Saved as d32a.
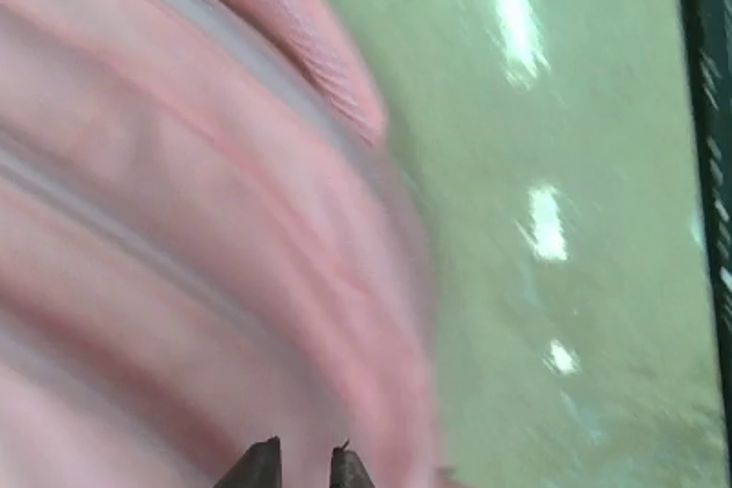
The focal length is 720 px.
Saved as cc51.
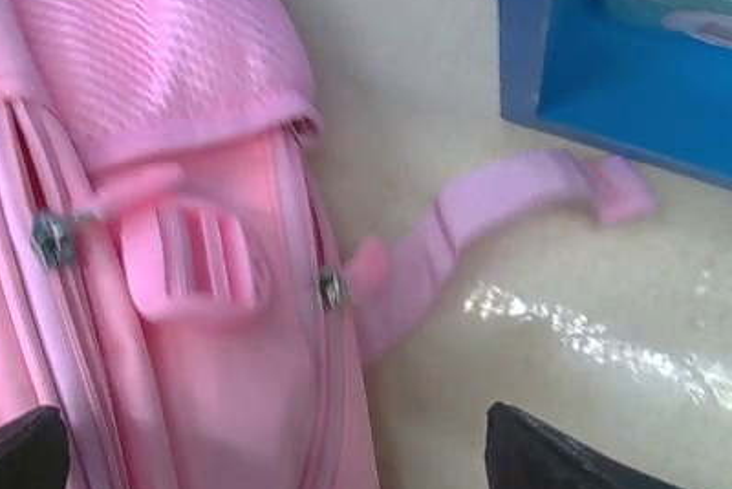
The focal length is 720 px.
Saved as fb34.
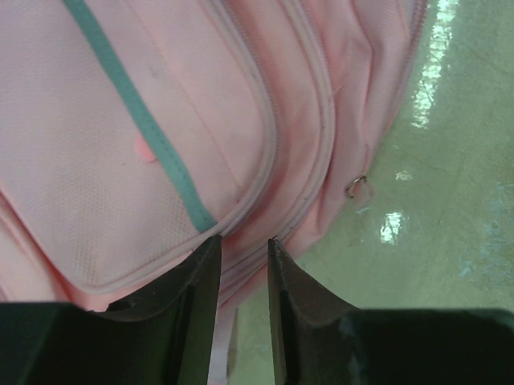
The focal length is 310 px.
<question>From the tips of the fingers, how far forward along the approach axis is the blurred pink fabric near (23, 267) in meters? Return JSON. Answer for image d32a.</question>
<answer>{"result_m": 0.104}</answer>
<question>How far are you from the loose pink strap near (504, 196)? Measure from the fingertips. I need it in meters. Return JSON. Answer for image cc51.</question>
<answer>{"result_m": 0.129}</answer>
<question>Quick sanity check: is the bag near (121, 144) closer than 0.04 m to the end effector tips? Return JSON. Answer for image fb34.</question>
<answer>{"result": false}</answer>
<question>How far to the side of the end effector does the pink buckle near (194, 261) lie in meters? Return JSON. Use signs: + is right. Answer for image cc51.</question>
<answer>{"right_m": -0.018}</answer>
